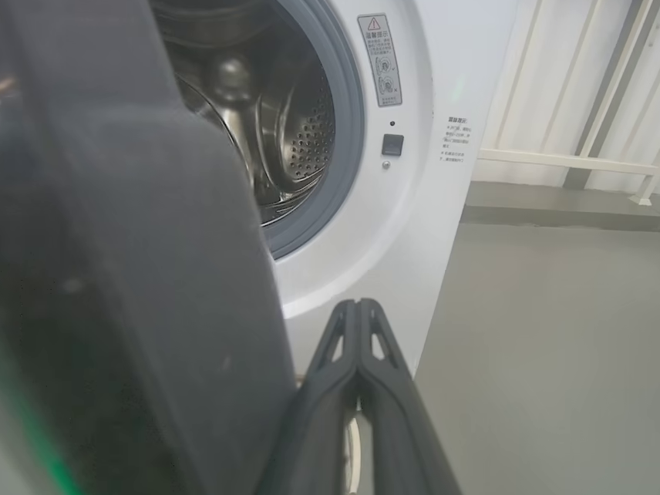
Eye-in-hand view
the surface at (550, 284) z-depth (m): 0.99
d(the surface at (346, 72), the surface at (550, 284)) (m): 0.91
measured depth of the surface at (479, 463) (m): 0.56
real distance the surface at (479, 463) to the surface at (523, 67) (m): 1.11
